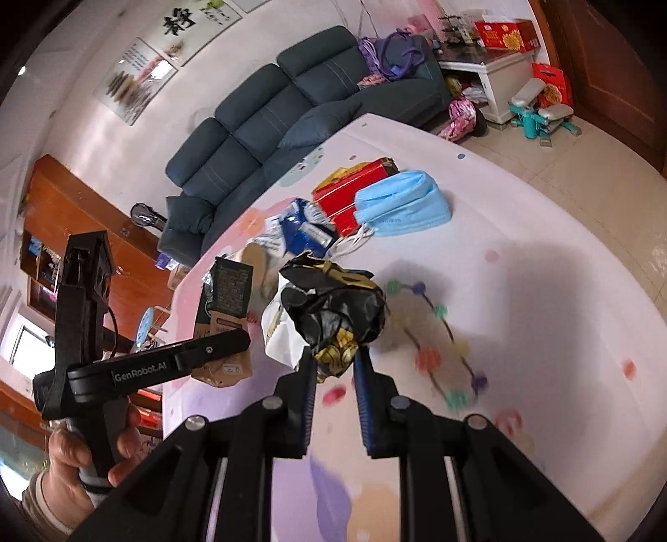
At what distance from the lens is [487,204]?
0.204 meters

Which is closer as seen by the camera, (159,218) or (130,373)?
(130,373)

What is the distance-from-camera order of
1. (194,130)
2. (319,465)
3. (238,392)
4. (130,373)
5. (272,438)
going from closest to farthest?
(272,438), (130,373), (319,465), (238,392), (194,130)

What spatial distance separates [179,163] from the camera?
1458 millimetres

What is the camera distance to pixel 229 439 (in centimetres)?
6.1

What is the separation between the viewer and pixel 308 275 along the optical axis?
12.5cm

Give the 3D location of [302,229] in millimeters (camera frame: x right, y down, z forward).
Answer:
(-38, -68, 292)

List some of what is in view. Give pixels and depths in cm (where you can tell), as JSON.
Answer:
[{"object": "dark sofa", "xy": [300, 109], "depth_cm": 140.5}, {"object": "teal stepper", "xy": [537, 112]}, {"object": "white side table", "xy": [492, 79]}]

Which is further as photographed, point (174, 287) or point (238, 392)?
point (174, 287)

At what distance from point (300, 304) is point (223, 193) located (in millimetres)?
1843

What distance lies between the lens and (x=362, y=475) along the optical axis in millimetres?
156

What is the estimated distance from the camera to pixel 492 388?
139mm

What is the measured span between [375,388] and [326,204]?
8.36 inches

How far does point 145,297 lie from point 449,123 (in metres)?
2.887

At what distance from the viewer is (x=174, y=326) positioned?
1.601ft

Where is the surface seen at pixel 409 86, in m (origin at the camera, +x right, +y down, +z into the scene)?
(0.407, -1.103, 1.039)

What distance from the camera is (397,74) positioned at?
3.429 ft

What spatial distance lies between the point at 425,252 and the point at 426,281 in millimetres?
31
